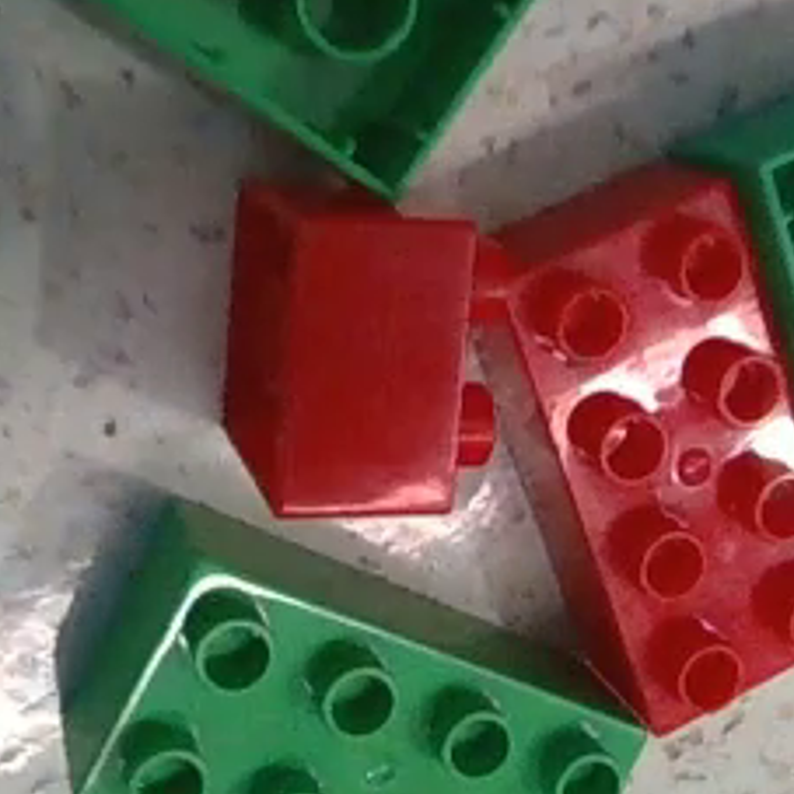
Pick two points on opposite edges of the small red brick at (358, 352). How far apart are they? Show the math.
Physical span ≈ 3.4 cm
Edge pixels: (358, 190), (358, 515)
Apparent span = 515 - 190 = 325 px
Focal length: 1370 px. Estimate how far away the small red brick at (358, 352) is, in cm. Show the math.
Distance from the camera = focal length · physical span / apparent span = 1370 · 3.4 / 325 = 14.3 cm
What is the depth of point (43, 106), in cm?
15.6
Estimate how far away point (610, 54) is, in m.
0.174
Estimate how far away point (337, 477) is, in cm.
13.9
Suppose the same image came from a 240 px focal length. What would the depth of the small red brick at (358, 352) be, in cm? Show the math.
Distance from the camera = focal length · physical span / apparent span = 240 · 3.4 / 325 = 2.5 cm
